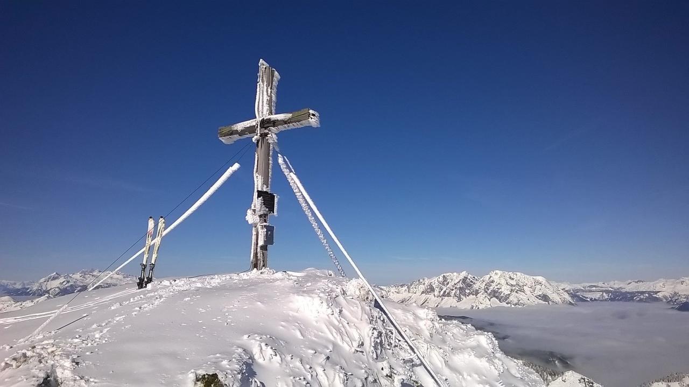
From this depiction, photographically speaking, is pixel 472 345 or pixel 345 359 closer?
pixel 345 359

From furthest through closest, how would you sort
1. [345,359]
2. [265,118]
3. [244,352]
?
1. [265,118]
2. [345,359]
3. [244,352]

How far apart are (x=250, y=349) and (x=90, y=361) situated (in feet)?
9.10

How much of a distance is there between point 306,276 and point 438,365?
573 cm

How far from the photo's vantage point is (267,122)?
14320mm

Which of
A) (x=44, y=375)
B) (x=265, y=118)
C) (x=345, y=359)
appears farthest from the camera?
(x=265, y=118)

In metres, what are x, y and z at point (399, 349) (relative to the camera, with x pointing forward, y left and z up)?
(10.40, -1.74, -4.92)

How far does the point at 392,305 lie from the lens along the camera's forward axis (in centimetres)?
1417

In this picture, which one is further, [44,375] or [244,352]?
[244,352]

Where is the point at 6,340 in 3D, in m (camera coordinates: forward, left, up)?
(8.14, 8.34, -3.63)

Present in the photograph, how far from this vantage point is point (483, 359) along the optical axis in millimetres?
12477

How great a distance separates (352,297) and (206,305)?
444 cm

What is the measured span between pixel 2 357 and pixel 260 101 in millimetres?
11477

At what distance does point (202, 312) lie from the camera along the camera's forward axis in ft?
28.1

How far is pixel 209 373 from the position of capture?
5.63m

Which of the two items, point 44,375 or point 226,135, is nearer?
point 44,375

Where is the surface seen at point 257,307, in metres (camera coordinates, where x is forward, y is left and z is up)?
(9.16, 2.42, -3.17)

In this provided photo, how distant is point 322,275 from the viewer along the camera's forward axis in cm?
1373

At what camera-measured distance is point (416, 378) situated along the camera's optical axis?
32.2ft

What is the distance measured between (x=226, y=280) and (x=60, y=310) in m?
5.03

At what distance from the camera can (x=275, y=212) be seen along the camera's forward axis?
14.1m

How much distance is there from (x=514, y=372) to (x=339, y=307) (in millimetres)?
8397

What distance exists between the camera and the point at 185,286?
11844 mm
